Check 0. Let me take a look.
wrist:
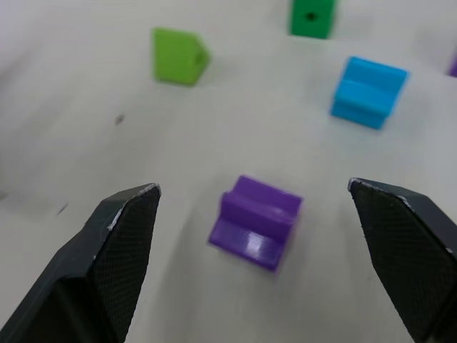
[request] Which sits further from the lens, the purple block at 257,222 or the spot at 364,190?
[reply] The purple block at 257,222
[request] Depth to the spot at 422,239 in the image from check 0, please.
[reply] Approximately 2.5 inches
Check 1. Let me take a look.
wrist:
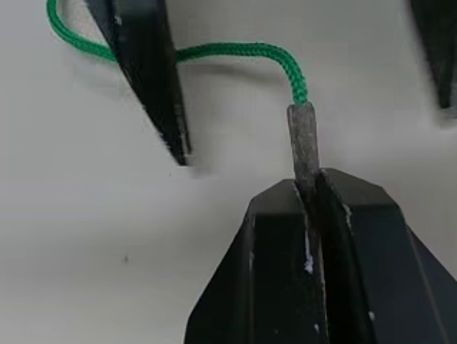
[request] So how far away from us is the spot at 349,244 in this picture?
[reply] Approximately 2.8 inches
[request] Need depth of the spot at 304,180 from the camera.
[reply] Approximately 4.1 inches
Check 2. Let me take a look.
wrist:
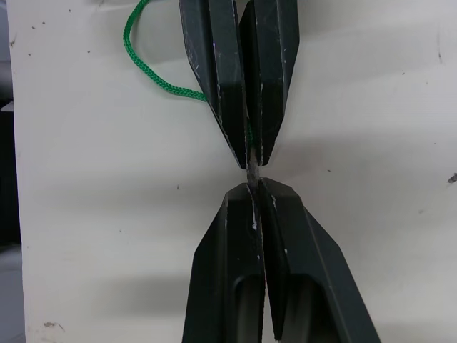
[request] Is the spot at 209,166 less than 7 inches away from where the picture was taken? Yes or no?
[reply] Yes
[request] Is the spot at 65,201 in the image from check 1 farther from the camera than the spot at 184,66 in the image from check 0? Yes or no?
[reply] No
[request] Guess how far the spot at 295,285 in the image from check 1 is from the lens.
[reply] Approximately 2.6 inches
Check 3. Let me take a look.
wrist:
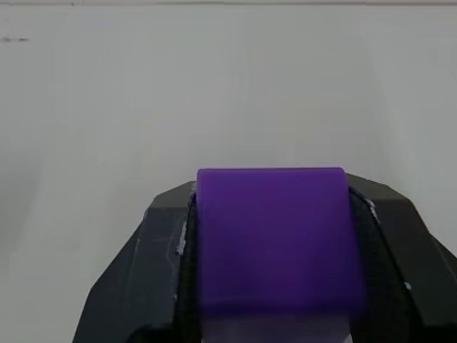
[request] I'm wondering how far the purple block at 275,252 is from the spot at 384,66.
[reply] Approximately 4.1 inches
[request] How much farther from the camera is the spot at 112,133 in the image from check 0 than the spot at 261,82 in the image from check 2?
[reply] 3.6 inches
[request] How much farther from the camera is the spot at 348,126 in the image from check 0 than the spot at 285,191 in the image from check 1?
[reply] 2.4 inches
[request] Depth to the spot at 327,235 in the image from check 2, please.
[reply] Approximately 2.7 inches
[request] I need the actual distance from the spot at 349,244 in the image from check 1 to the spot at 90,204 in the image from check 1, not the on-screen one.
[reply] Approximately 2.7 inches
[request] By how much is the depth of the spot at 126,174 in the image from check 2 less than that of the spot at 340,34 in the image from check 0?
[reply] 3.4 inches
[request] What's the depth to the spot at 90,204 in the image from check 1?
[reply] Approximately 4.8 inches
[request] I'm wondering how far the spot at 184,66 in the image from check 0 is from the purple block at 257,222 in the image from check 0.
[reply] Approximately 4.4 inches
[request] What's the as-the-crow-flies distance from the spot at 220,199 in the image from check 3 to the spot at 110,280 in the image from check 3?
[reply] Approximately 1.0 inches
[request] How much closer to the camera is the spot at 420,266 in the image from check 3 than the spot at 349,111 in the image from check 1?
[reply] 2.2 inches
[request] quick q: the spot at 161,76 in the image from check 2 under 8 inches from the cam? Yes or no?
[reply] Yes
